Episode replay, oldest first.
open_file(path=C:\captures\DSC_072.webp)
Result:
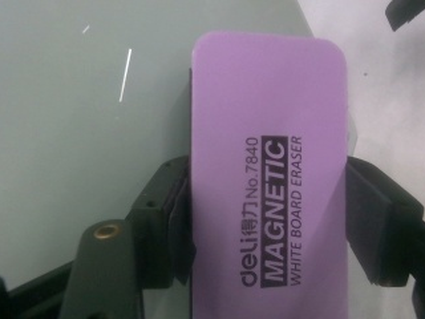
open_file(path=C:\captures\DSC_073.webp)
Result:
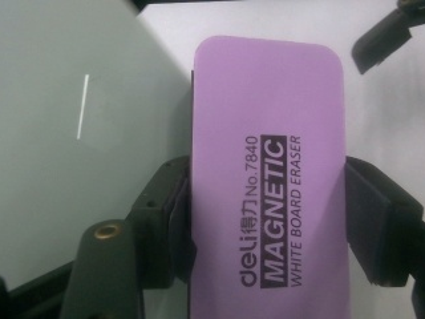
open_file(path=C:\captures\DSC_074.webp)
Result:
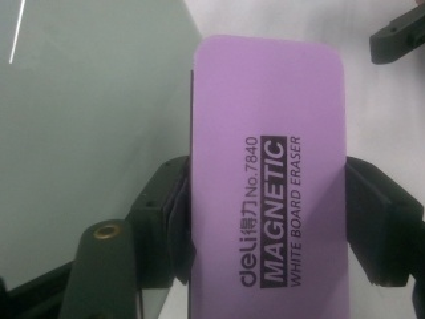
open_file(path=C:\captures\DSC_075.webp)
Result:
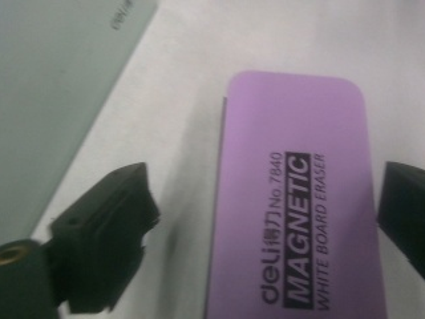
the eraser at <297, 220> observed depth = 86 mm
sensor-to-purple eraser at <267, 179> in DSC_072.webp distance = 79 mm
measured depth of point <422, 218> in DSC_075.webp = 68 mm
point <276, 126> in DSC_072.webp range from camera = 80 mm
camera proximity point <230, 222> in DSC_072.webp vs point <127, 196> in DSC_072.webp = Point <230, 222> in DSC_072.webp
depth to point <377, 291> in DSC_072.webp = 162 mm
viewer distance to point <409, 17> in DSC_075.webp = 149 mm
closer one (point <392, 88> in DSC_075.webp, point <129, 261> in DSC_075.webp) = Point <129, 261> in DSC_075.webp
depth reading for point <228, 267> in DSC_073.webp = 77 mm
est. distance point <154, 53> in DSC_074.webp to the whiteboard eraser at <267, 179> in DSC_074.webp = 88 mm
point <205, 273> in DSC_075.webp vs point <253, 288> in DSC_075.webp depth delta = 28 mm
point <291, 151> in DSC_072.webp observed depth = 80 mm
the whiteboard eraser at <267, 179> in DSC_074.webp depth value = 79 mm
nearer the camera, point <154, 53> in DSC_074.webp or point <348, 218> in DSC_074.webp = Point <348, 218> in DSC_074.webp
